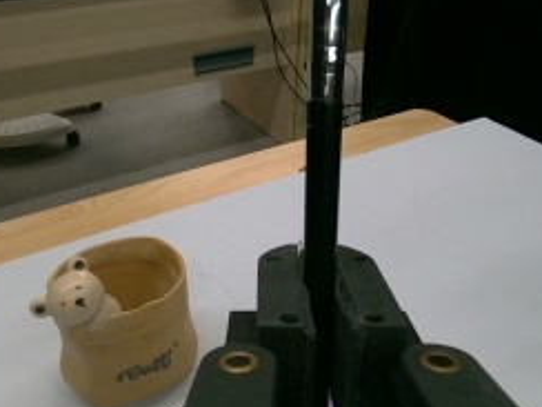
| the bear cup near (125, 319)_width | 74 millimetres. |
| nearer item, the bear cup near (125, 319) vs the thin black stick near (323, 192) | The thin black stick. |
